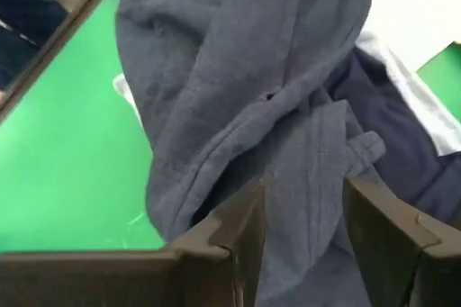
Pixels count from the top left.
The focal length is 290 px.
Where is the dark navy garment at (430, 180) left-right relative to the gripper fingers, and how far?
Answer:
right by 9.3 centimetres
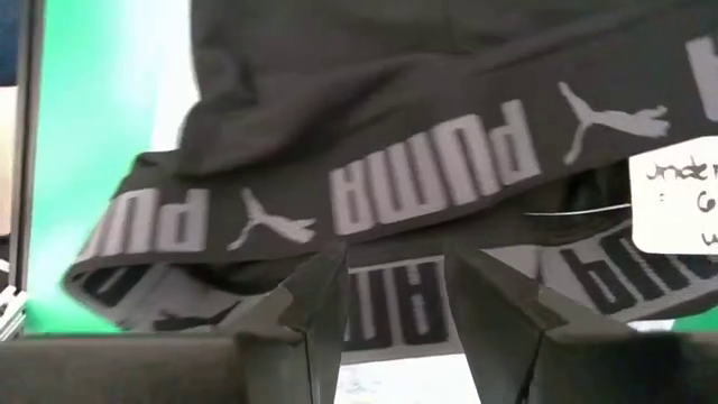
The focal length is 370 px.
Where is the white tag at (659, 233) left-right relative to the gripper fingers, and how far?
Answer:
right by 8.5 centimetres
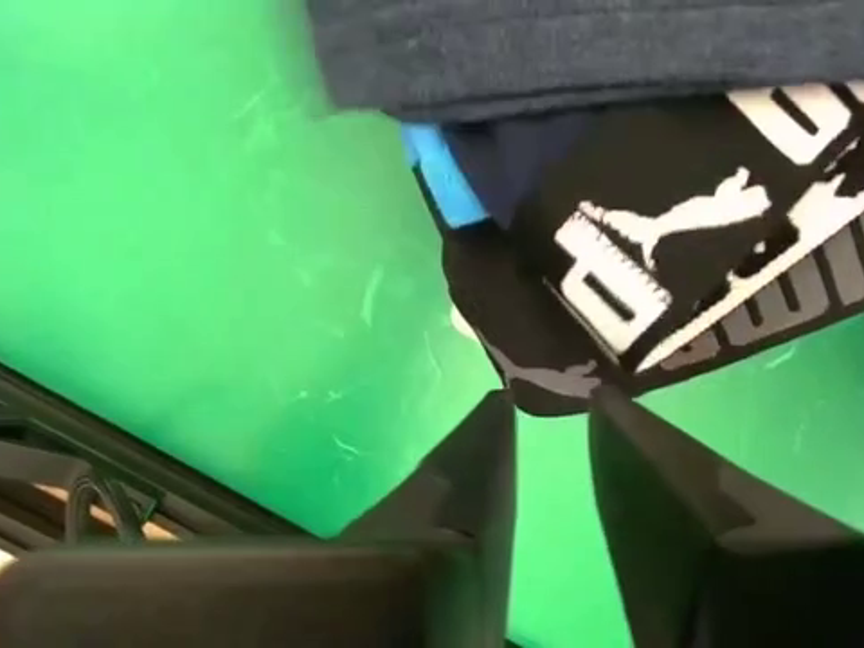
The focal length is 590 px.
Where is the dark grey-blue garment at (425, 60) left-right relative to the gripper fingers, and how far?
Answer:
left by 2.3 centimetres
